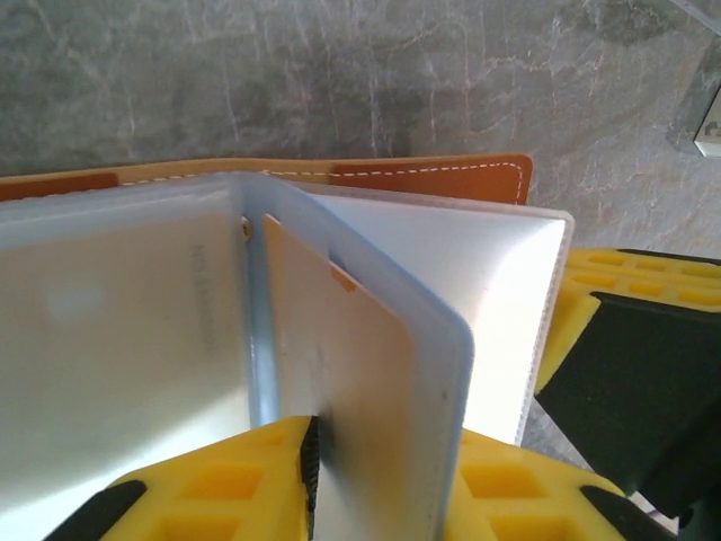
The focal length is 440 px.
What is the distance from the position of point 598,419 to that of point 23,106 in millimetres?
145

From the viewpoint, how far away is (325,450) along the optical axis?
0.09m

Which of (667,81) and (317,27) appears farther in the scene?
(667,81)

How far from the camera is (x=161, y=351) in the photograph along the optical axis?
94mm

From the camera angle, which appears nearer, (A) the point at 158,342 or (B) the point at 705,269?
(A) the point at 158,342

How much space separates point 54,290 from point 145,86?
40mm

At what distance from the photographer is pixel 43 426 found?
3.31 inches

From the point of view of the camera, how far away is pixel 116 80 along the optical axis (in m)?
0.08

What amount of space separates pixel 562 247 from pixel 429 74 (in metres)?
0.06

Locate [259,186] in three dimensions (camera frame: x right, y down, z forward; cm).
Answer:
(-2.0, -1.8, 9.3)

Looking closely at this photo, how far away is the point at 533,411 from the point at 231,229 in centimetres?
22.5

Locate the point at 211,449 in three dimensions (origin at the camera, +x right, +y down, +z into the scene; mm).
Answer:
(-24, 29, 73)

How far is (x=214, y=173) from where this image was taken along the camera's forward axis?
0.09 m

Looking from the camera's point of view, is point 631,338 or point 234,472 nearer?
point 234,472

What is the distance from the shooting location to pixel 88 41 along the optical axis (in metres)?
0.07

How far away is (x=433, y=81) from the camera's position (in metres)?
0.12

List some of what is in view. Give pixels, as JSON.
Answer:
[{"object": "tan credit card", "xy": [338, 361]}]

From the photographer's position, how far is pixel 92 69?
0.07 meters
